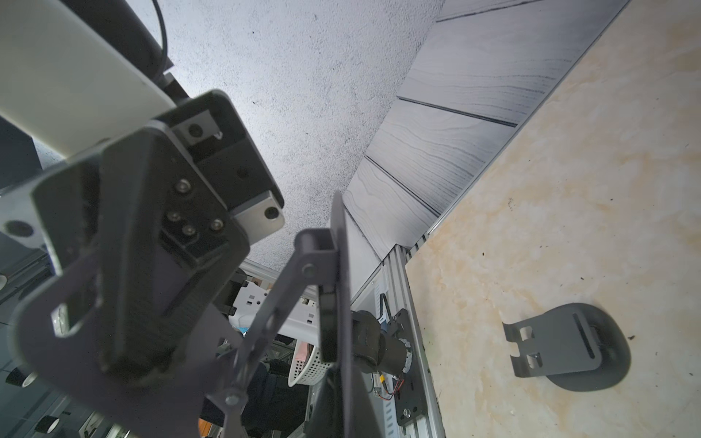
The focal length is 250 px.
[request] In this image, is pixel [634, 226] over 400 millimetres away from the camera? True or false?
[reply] False.
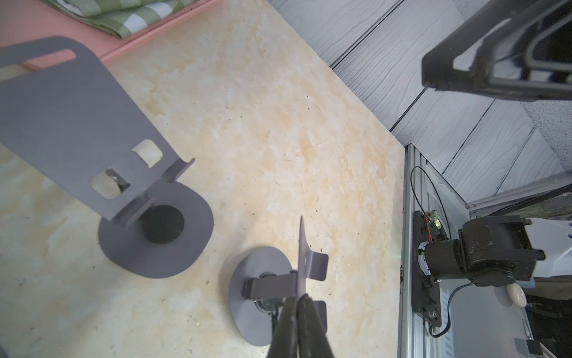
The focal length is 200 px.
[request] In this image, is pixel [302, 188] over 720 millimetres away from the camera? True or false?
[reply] False.
